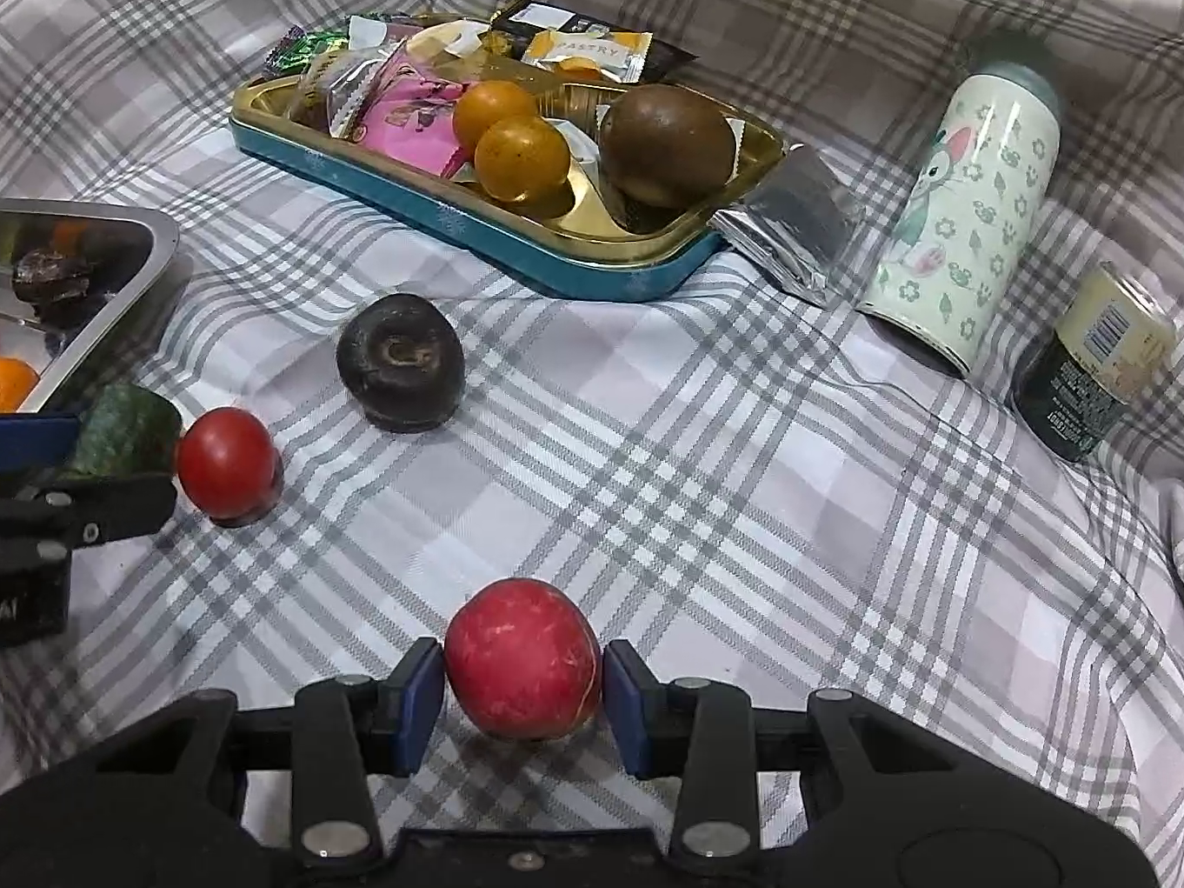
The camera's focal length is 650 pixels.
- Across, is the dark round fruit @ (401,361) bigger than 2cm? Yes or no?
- yes
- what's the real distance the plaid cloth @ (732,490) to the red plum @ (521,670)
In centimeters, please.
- 11.9cm
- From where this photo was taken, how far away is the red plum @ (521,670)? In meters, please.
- 0.128m
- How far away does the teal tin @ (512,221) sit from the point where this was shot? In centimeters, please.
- 24.6cm
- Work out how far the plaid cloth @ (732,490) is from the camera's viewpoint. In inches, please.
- 8.5in
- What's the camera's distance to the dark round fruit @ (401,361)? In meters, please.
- 0.209m
